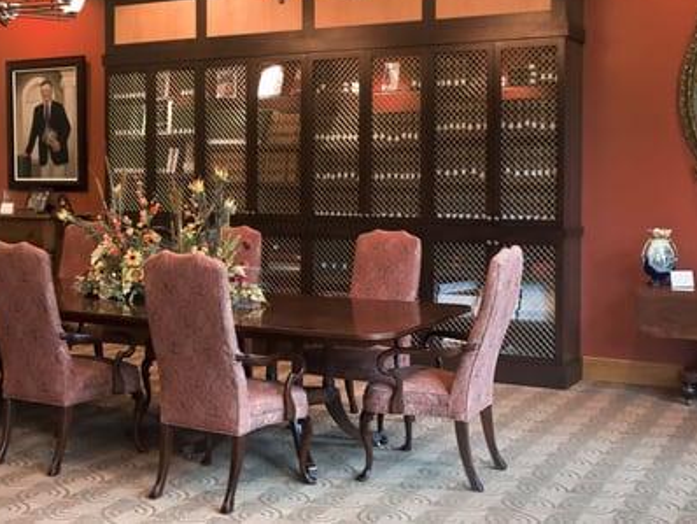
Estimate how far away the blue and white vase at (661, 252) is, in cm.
651.2
